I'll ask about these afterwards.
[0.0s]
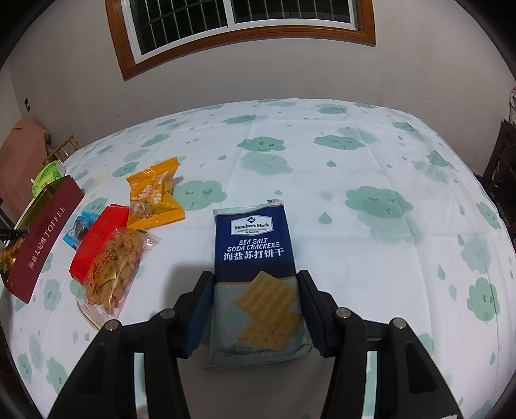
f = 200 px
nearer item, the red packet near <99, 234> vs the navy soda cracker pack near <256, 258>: the navy soda cracker pack
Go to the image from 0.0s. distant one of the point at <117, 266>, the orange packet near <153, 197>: the orange packet near <153, 197>
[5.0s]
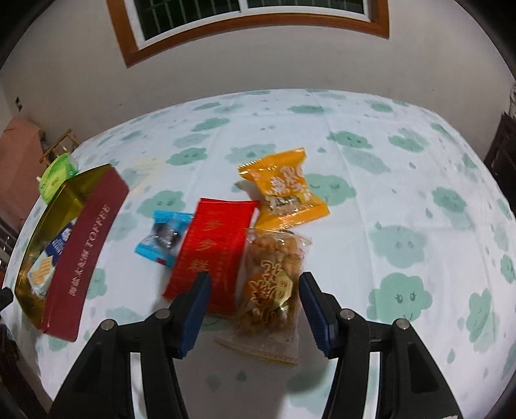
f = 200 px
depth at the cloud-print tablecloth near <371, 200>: 0.18 m
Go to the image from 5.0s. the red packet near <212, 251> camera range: 0.15 m
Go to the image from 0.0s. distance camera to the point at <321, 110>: 0.33 m
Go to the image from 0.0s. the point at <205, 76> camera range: 0.88 m
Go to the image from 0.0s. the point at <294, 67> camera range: 0.80 m
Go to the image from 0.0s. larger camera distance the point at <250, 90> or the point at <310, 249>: the point at <250, 90>
